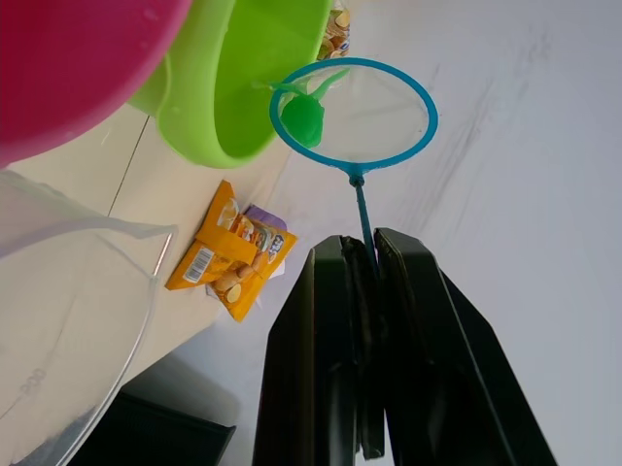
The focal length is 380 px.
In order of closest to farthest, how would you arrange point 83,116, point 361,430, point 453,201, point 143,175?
point 361,430 < point 83,116 < point 143,175 < point 453,201

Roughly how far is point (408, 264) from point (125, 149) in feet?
0.88

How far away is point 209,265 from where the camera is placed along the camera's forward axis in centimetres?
48.2

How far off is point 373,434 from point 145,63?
0.10m

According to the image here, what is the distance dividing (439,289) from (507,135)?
697 millimetres

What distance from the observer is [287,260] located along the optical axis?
2.339 ft

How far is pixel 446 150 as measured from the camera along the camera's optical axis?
0.67 meters

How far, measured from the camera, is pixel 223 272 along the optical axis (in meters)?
0.52

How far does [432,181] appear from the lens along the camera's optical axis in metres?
0.67

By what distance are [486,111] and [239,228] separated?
478 mm

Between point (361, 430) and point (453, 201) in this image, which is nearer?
point (361, 430)

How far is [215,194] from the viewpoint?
1.573 feet

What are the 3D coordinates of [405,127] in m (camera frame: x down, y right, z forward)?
(-0.049, 0.045, 0.181)

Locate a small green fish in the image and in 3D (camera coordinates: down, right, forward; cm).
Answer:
(302, 119), at (-5.1, -0.4, 17.5)

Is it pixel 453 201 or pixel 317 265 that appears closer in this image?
pixel 317 265

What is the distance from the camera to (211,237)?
0.47 meters

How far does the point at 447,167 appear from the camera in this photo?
67.0 cm

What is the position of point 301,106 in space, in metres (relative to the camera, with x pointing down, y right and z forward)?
(-0.058, -0.004, 0.177)
